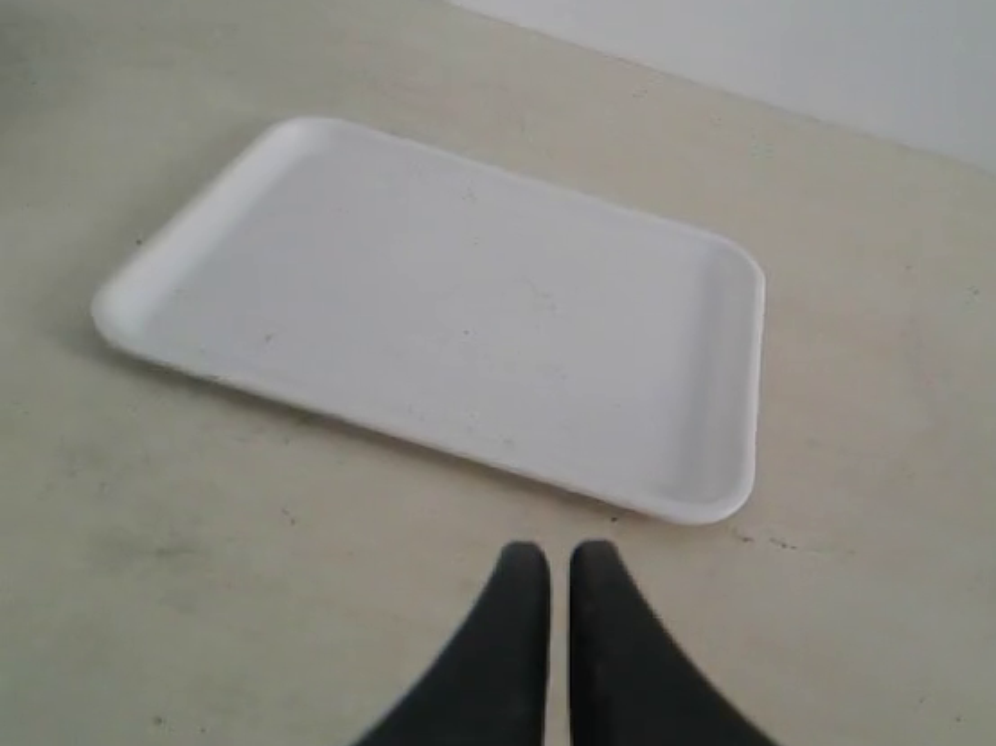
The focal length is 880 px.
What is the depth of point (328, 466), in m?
0.32
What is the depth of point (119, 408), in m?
0.32
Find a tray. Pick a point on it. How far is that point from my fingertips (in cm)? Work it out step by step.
Where the fingertips would meet: at (568, 601), depth ≈ 12.0 cm
Tray: at (398, 286), depth ≈ 39.6 cm
Ahead = object depth - fingertip depth = 39.6 - 12.0 = 27.6 cm
Right of the fingertips ≈ -7.8 cm
Down from the fingertips ≈ -6.7 cm
Total distance = √(ahead² + right² + down²) = √(27.6² + (-7.8)² + (-6.7)²) = 29.5 cm
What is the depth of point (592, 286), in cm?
42.7
